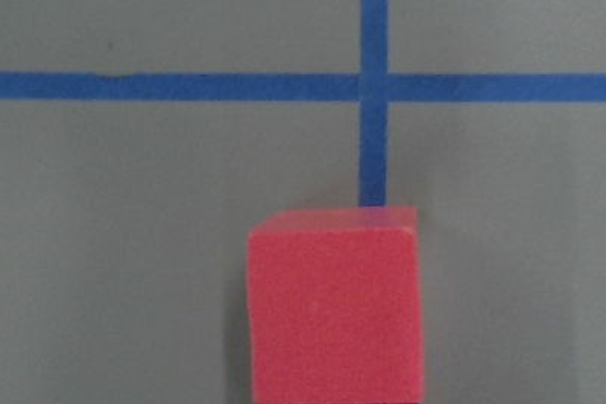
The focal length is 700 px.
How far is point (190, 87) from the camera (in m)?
0.257
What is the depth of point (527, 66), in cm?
24.8
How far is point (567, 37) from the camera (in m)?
0.247
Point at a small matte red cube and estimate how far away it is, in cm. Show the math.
Position in the image: (336, 312)
Opposite edges: (249, 311), (419, 304)
Span in the image = √((419 - 249)² + (311 - 304)²) = 170 px
Actual span ≈ 4.9 cm
Depth = focal length · actual span / span in the image = 700 · 4.9 / 170 = 20.2 cm
